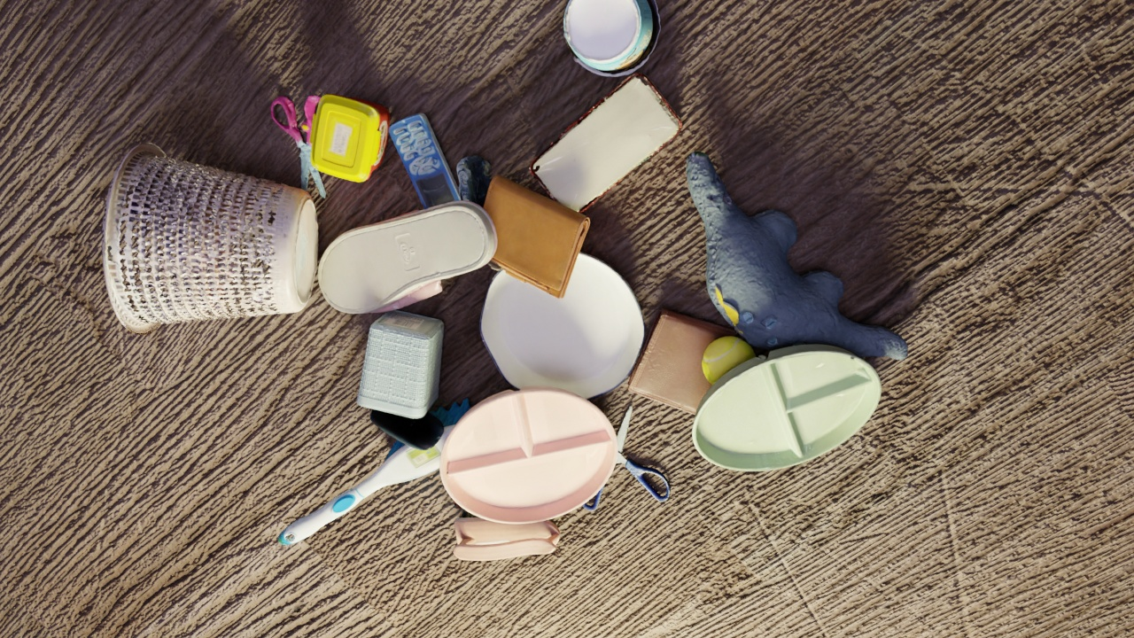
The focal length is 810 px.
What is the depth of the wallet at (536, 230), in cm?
95.1
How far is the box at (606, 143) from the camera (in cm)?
92.8
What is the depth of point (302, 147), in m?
1.004
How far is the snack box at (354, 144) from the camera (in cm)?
96.3
